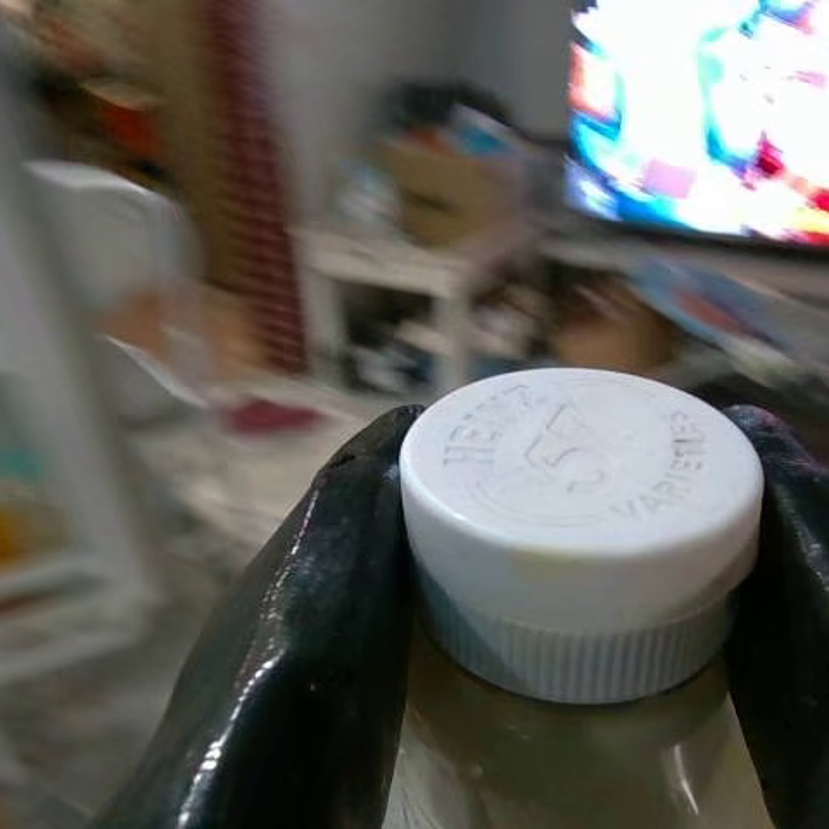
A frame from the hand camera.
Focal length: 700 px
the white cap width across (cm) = 3.3
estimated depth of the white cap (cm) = 6.4
